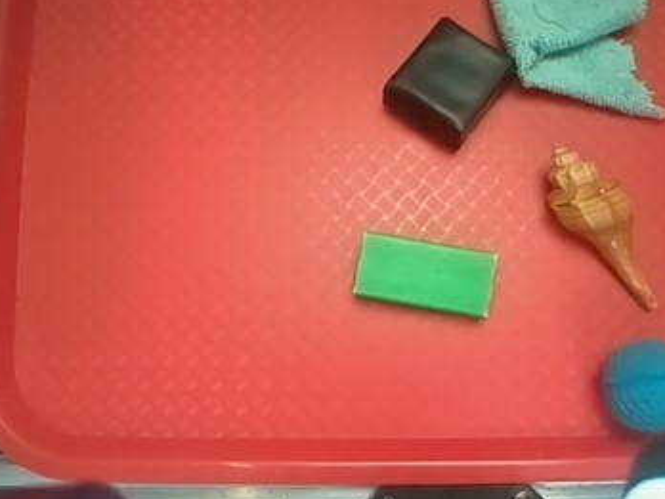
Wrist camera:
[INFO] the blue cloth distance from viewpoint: 30.0 cm
